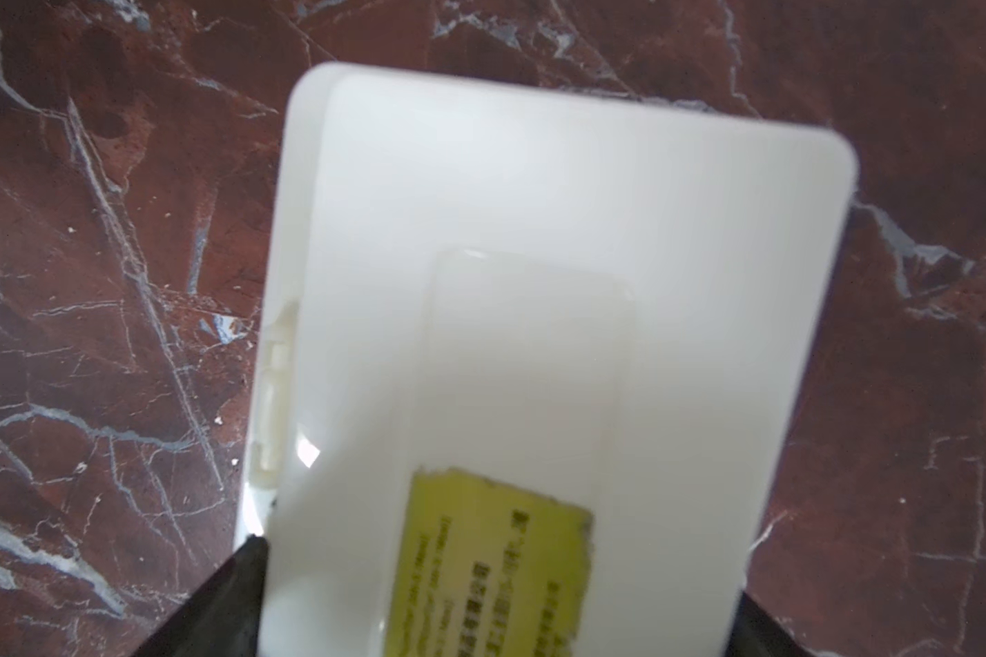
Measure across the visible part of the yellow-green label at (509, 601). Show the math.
Actual size ≈ 2.9 cm
Edge pixels: (395, 582), (579, 614)
Size in pixels = √((579 - 395)² + (614 - 582)²) = 187 px
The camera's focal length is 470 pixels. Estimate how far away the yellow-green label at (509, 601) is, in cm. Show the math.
Depth = focal length × actual size / size in pixels = 470 × 2.9 / 187 = 7.3 cm
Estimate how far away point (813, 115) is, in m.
0.150
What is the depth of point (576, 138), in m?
0.064
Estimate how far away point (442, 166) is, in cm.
6.7
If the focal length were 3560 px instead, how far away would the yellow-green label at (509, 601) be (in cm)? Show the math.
Depth = focal length × actual size / size in pixels = 3560 × 2.9 / 187 = 55.2 cm
